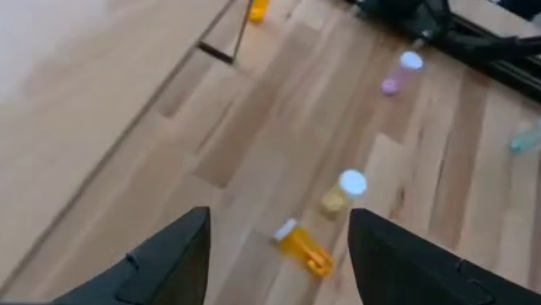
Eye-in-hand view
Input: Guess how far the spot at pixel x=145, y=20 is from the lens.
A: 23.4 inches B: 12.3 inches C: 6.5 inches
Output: B
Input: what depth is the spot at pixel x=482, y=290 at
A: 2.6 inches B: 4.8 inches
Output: A
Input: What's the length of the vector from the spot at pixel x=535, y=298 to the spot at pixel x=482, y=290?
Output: 0.3 inches
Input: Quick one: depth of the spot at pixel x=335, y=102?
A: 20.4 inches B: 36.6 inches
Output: A
